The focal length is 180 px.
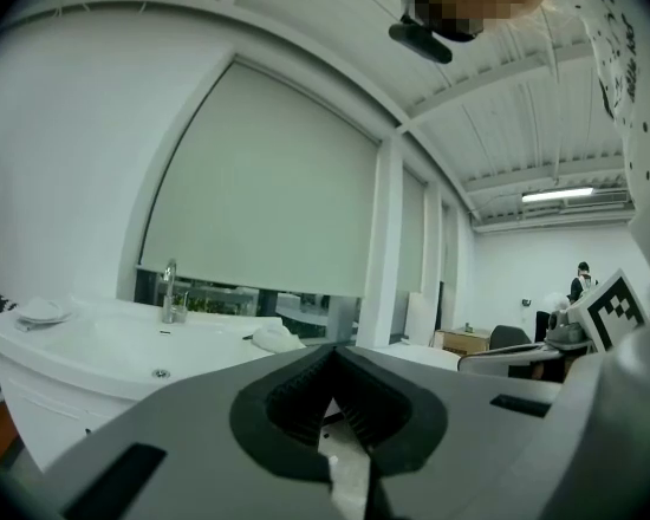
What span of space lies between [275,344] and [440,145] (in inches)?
106.84

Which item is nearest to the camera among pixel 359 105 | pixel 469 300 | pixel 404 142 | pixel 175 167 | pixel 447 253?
pixel 175 167

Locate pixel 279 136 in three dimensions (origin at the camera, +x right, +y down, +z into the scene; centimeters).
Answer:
(-32.1, -85.4, 106.7)

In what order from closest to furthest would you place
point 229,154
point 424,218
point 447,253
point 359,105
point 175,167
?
point 175,167 → point 229,154 → point 359,105 → point 424,218 → point 447,253

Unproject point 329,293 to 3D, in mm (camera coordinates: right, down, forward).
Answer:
(30, 251, 1306)

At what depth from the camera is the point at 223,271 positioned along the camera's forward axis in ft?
2.998

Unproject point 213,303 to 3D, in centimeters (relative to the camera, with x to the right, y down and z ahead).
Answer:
(-90.9, 35.3, 130.3)

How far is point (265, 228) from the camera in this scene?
3.417ft

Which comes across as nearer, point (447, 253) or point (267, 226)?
point (267, 226)

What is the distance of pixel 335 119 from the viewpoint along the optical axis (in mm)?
1337

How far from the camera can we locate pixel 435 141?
1749 millimetres

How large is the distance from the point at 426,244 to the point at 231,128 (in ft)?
7.754

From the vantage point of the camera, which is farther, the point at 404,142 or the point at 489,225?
the point at 489,225

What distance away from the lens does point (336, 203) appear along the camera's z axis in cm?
134.3

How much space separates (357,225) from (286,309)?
111.6 centimetres

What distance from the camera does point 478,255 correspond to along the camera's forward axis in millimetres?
3204

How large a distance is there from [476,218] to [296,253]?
12.822 ft

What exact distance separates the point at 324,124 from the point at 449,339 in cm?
239.5

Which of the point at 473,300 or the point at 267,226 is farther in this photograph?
the point at 473,300

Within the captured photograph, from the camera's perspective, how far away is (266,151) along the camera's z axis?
1.024m

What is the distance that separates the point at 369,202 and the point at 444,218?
6.614 ft

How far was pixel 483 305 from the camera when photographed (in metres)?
2.945

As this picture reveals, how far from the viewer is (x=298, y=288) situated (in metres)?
1.168
